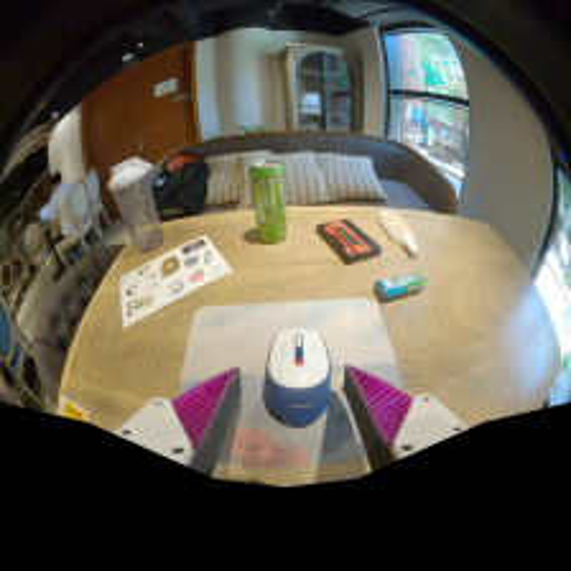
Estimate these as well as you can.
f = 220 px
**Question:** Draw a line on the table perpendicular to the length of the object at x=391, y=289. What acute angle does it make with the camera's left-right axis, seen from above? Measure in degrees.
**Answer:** 85°

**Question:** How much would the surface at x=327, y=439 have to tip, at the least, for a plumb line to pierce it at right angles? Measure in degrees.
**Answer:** 1°

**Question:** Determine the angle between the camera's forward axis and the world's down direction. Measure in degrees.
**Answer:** 45°

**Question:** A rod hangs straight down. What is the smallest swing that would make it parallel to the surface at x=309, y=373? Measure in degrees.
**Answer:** 88°

